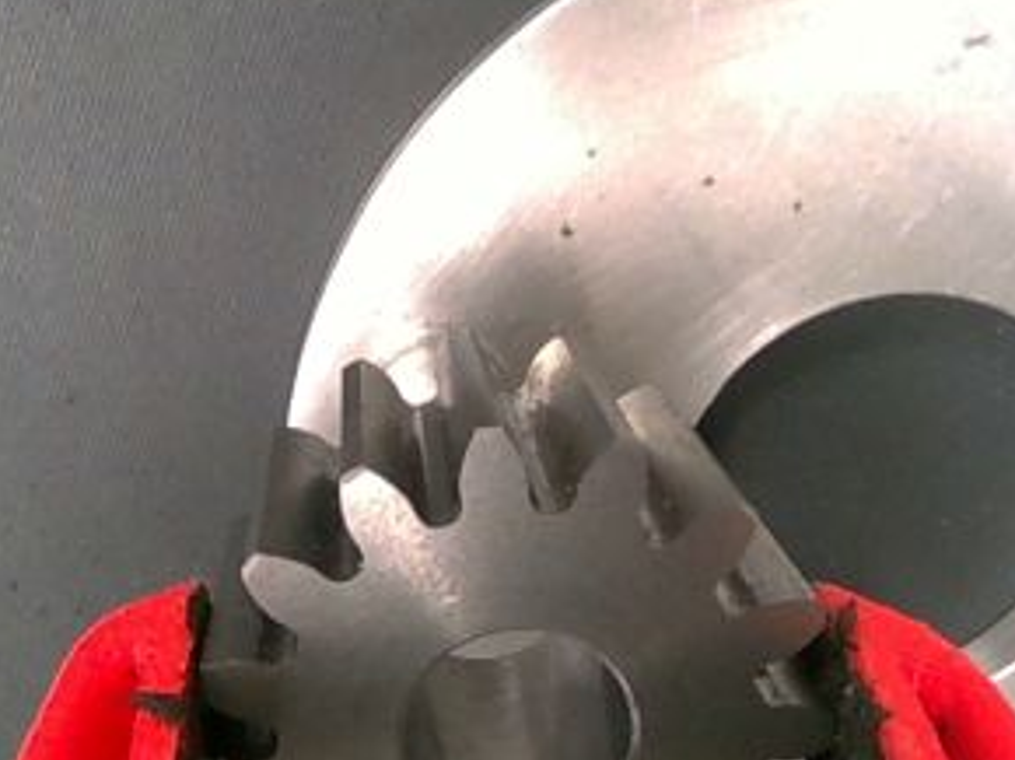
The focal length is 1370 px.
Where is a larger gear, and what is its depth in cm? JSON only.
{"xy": [530, 705], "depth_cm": 9.8}
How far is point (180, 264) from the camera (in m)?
0.15
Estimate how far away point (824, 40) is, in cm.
14.4
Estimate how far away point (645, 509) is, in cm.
8.6
